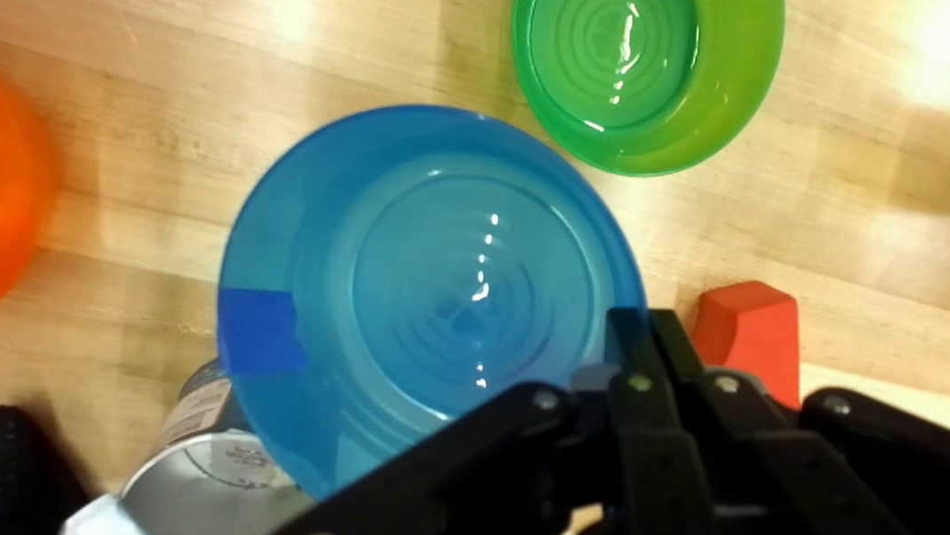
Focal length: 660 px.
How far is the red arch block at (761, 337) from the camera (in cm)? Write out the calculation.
Real size ~ 5.8 cm
Edges: (696, 305), (799, 357)
Size in the image = sqrt((799 - 696)**2 + (357 - 305)**2) = 115 px
Distance = focal length * real size / size in the image = 660 * 5.8 / 115 = 33.3 cm
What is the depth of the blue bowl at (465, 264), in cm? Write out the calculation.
Real size ~ 11.3 cm
Edges: (221, 359), (592, 188)
Size in the image = sqrt((592 - 221)**2 + (359 - 188)**2) = 409 px
Distance = focal length * real size / size in the image = 660 * 11.3 / 409 = 18.2 cm
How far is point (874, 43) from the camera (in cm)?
34.6
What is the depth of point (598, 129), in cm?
31.9
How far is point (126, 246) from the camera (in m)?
0.29
